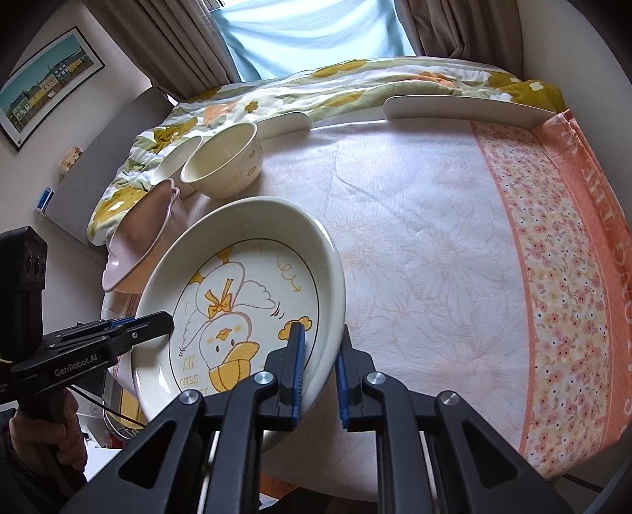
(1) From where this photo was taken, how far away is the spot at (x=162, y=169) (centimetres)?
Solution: Roughly 34.2 cm.
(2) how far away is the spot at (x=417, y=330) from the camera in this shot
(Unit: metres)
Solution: Roughly 0.153 m.
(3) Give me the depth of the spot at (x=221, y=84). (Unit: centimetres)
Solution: Roughly 112.5 cm.
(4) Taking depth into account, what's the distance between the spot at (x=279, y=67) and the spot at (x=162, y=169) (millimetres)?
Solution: Roughly 1307 mm.
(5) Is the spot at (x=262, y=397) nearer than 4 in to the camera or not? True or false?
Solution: True.
